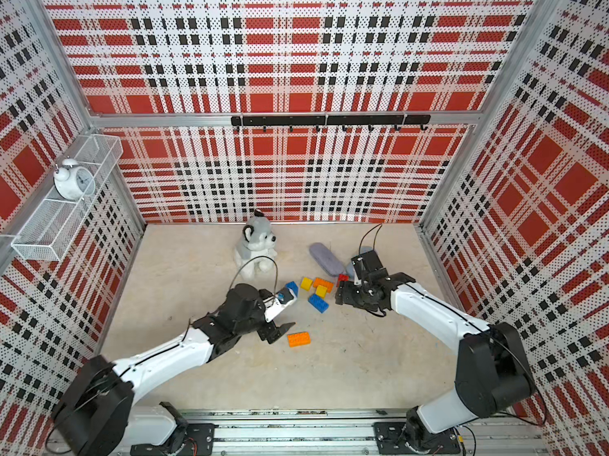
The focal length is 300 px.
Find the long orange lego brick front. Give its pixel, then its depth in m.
(295, 339), 0.906 m
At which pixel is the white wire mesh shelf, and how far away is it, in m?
(48, 235), 0.695 m
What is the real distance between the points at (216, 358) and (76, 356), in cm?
52.0
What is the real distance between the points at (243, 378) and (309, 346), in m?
0.21
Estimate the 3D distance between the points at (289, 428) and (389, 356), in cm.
35.3
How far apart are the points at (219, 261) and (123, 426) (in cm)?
72.8
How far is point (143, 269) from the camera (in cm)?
109.8
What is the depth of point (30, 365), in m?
0.70
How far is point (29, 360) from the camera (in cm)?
69.5
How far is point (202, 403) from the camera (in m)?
0.81
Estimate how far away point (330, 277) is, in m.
1.06
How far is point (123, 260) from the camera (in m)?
1.15
